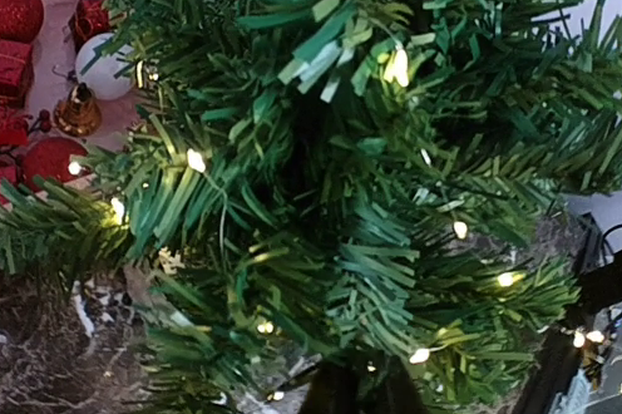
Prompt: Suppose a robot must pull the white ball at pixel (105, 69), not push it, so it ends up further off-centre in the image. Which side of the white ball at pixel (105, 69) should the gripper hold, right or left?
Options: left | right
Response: left

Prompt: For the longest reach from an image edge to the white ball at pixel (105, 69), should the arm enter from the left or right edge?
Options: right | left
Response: right

